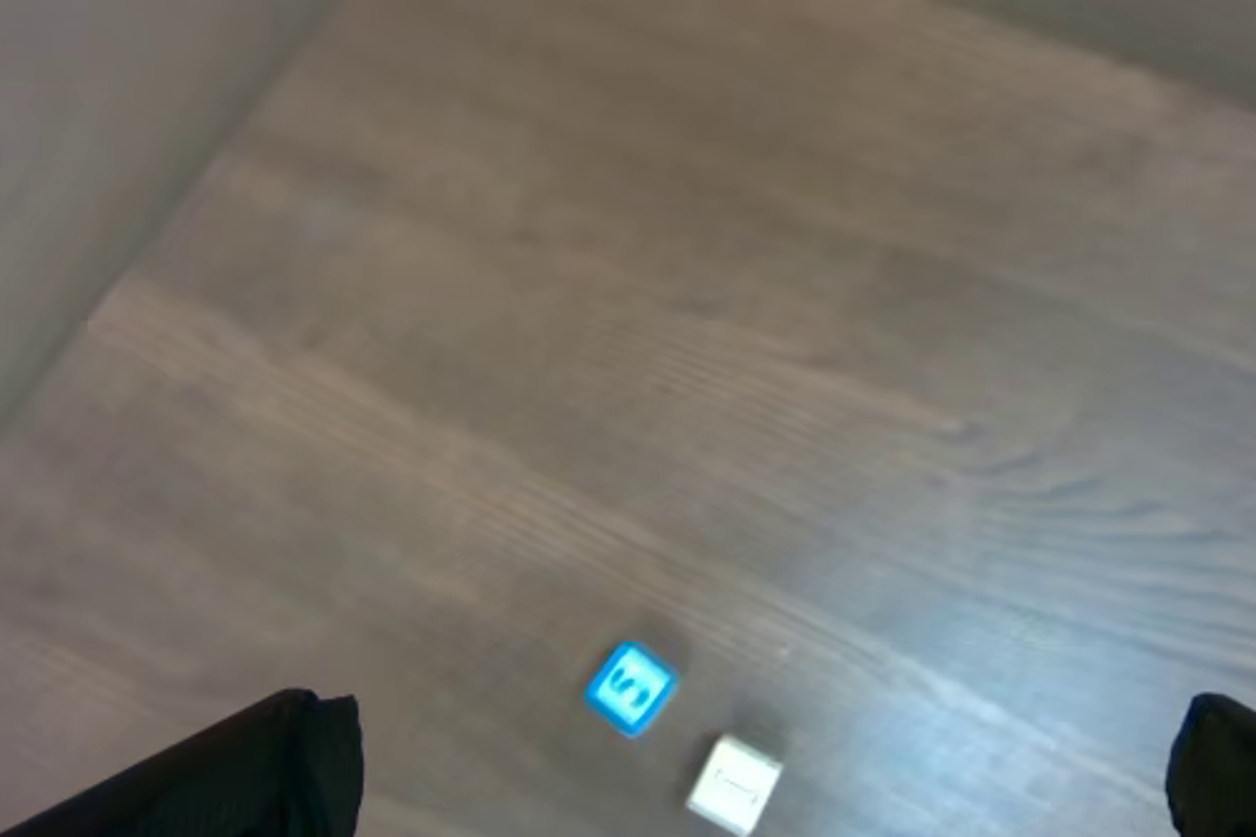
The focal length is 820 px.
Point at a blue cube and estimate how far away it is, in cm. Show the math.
Position in the image: (633, 687)
Edges: (607, 718), (656, 657)
Size in pixels = sqrt((656 - 607)^2 + (718 - 657)^2) = 78 px
True size ≈ 3.3 cm
Distance from the camera = focal length * true size / size in pixels = 820 * 3.3 / 78 = 34.7 cm
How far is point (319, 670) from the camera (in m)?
0.393
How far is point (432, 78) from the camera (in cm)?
49.9
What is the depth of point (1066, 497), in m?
0.405
